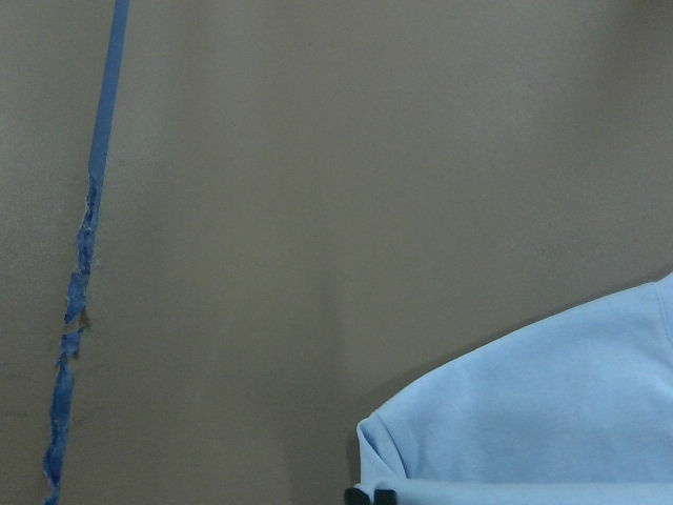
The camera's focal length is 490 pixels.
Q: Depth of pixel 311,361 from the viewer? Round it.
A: around 0.24 meters
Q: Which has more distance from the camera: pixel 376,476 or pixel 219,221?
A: pixel 219,221
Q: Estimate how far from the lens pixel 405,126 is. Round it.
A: around 0.28 meters
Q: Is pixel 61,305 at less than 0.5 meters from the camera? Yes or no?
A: yes
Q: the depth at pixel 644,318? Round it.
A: around 0.24 meters
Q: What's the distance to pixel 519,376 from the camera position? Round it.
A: around 0.23 meters
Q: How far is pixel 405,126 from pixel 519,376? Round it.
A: around 0.14 meters
